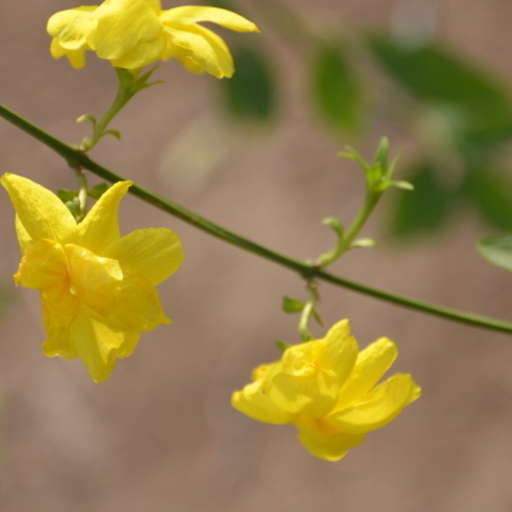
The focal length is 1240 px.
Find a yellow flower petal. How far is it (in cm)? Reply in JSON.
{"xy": [209, 17], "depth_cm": 25.6}
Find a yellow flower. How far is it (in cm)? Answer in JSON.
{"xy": [135, 21], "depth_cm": 24.9}
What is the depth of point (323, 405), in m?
0.252
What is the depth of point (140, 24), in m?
0.249
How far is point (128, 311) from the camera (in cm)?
24.9
